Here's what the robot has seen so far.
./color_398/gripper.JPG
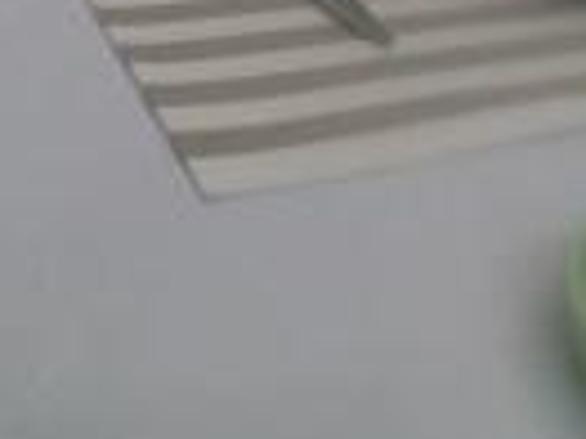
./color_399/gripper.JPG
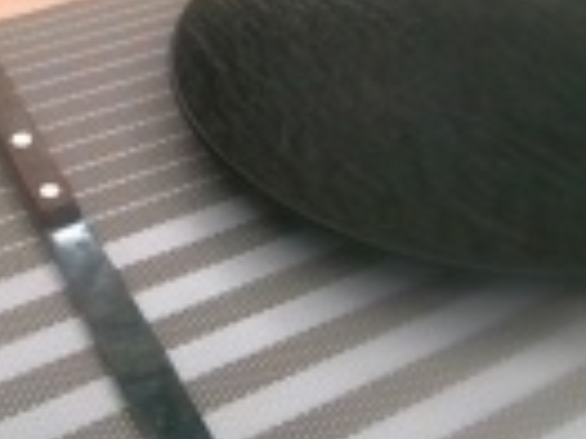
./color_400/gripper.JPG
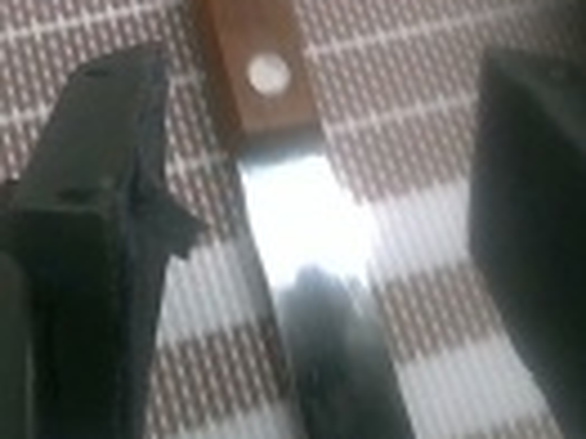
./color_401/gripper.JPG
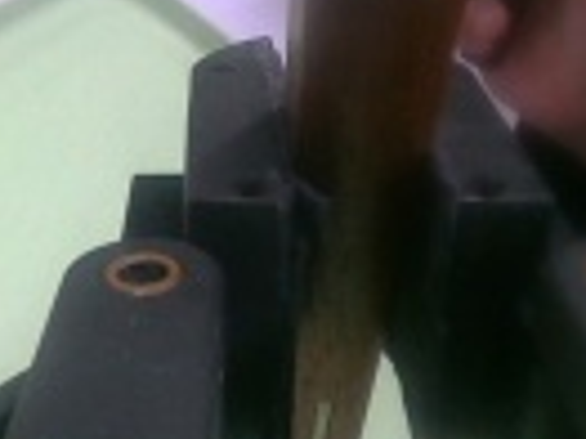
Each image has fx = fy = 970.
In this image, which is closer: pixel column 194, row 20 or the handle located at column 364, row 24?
The handle located at column 364, row 24.

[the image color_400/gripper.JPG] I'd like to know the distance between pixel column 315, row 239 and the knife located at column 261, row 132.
17 mm.

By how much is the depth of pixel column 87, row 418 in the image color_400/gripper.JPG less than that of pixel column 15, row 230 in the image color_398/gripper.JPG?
135 mm.

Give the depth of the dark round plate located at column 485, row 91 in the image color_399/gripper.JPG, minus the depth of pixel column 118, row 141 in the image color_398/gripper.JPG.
103 mm.

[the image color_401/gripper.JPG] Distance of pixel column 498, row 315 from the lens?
81 mm.

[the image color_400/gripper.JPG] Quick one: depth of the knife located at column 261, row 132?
136 mm.

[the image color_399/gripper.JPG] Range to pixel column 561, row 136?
328 mm.

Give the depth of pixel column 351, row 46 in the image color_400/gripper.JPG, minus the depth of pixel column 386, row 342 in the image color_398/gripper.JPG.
-60 mm.

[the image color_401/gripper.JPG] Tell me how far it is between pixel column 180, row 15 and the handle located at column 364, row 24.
335 mm.

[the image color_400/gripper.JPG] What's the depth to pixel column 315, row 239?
137 mm.

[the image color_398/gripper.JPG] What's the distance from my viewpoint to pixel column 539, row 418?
198 mm.

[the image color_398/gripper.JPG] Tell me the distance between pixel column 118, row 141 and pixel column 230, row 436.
91 mm.

